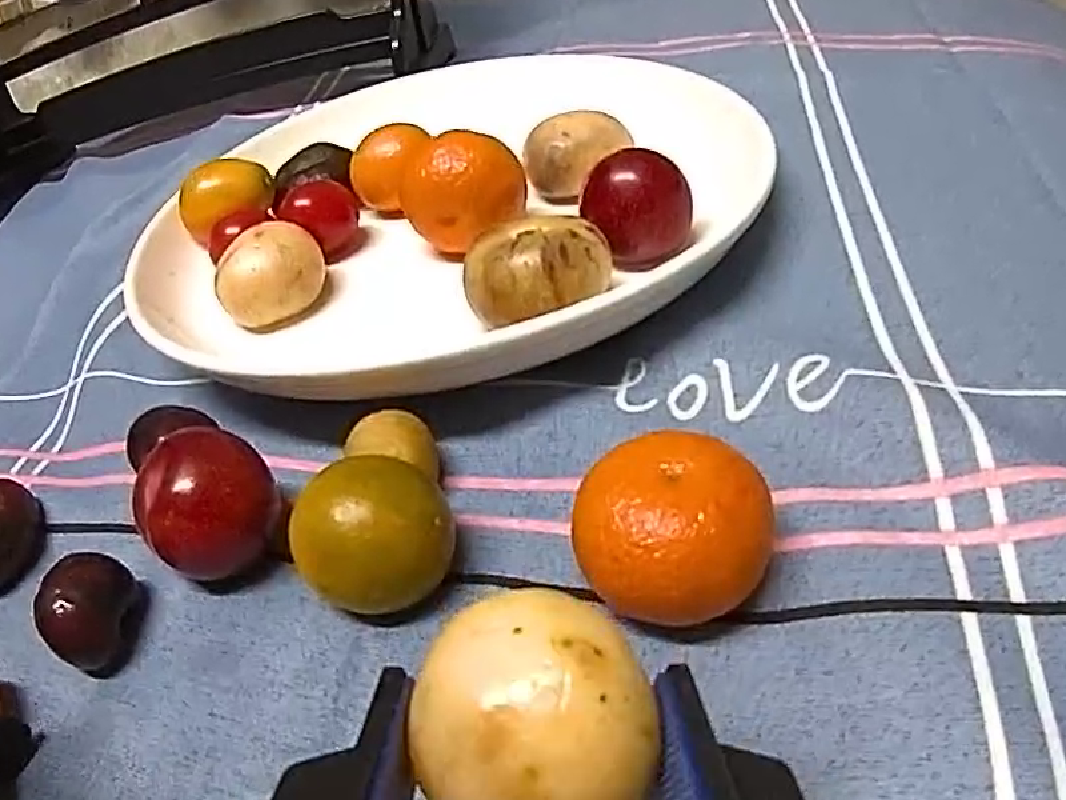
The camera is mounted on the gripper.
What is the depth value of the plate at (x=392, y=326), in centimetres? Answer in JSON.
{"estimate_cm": 27.5}

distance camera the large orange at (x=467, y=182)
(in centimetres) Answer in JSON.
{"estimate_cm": 26.9}

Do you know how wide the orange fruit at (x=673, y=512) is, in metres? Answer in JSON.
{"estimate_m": 0.043}

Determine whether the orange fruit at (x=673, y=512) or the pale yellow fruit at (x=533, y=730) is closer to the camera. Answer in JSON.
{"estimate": "pale yellow fruit"}

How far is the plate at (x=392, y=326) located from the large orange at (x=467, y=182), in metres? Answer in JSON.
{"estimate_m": 0.056}

